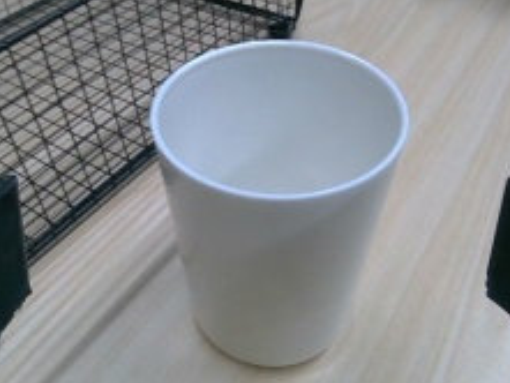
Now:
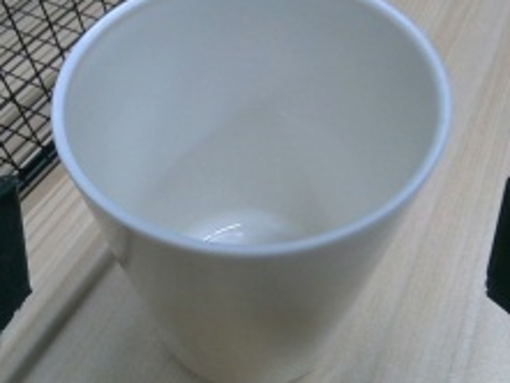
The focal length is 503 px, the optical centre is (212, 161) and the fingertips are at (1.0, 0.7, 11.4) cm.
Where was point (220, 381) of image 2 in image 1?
[242, 358]
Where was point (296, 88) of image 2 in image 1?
[310, 129]
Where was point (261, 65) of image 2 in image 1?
[286, 110]
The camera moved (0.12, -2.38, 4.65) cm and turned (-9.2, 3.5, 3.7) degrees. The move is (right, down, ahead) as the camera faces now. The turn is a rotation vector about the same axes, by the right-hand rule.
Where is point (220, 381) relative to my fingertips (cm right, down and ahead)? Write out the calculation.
Match in image 1: (242, 358)
Lens distortion: small
Without the rotation = (242, 358) rotated by (9.2, -3.5, -3.7) degrees = (220, 268)
Disparity in y = 268 - 381 = -113 px
Pixels from centre = 268 - 161 = 107 px
Depth = (focal length × move down - pixels from centre × move ahead) / disparity = (503 × (-2.38) - 107 × 4.65) / (-113) = (-1197.14 - 497.55) / (-113) = -1694.69 / (-113) = 15.0 cm
Right of the camera = (x - centre x) × depth / focal length = (220 - 212) × 15.0 / 503 = 0.2 cm
Down from the camera = (y - centre y) × depth / focal length = (381 - 161) × 15.0 / 503 = 6.6 cm
From the fingertips = (right, down, depth) - fingertips = (0.2, 6.6, 15.0) - (1.0, 0.7, 11.4) = (-0.8, 5.9, 3.6) cm
Between the fingers? no
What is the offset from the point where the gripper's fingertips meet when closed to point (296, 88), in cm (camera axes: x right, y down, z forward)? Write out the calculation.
Match in image 1: (310, 129)
Lens distortion: small
Without the rotation = (310, 129) rotated by (9.2, -3.5, -3.7) degrees = (275, 42)
Disparity in y = 42 - 88 = -46 px
Pixels from centre = 42 - 161 = -119 px
Depth = (focal length × move down - pixels from centre × move ahead) / disparity = (503 × (-2.38) - (-119) × 4.65) / (-46) = (-1197.14 - (-553.35)) / (-46) = -643.79 / (-46) = 14.0 cm
Right of the camera = (x - centre x) × depth / focal length = (296 - 212) × 14.0 / 503 = 2.3 cm
Down from the camera = (y - centre y) × depth / focal length = (88 - 161) × 14.0 / 503 = -2.0 cm
From the fingertips = (right, down, depth) - fingertips = (2.3, -2.0, 14.0) - (1.0, 0.7, 11.4) = (1.3, -2.7, 2.6) cm
Between the fingers? no
